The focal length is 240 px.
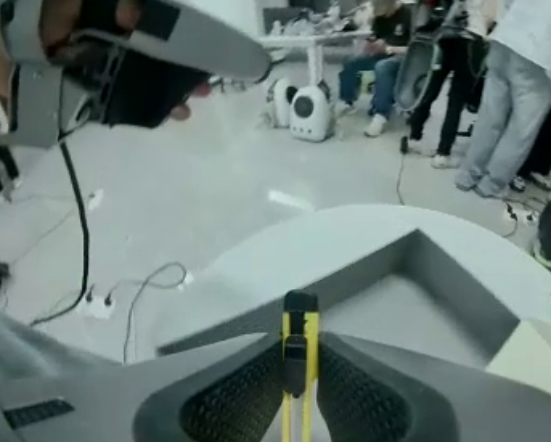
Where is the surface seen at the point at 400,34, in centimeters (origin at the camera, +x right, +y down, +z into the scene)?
(102.2, -161.1, 160.3)

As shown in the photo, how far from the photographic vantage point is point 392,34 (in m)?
1.64

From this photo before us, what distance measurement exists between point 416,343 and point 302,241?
0.16 meters

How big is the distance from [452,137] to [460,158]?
0.26 metres

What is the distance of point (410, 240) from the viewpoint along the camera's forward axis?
20.9 cm

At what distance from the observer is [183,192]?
68.52 inches

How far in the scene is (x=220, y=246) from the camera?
1.32 metres

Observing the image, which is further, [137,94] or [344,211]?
[344,211]

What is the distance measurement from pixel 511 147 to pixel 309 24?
1.63 metres

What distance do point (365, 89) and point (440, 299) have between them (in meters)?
3.28

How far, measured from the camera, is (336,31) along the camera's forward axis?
1.83 metres

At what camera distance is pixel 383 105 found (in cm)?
176.5

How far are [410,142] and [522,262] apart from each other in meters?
1.80

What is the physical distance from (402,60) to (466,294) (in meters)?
2.08

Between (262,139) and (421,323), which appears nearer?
(421,323)

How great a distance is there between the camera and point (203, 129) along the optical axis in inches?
98.49

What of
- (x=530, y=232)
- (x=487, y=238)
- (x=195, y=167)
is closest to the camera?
(x=487, y=238)

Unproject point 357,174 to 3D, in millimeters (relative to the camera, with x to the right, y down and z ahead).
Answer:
(538, -312, 1528)

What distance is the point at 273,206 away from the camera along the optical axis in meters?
1.46

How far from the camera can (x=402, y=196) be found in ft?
4.33

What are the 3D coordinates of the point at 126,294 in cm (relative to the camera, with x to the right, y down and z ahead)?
(-83.4, 40.2, 122.8)

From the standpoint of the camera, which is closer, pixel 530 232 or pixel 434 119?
pixel 530 232

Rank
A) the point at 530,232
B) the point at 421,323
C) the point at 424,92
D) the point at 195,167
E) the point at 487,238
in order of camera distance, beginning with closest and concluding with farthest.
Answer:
the point at 421,323 < the point at 487,238 < the point at 530,232 < the point at 424,92 < the point at 195,167
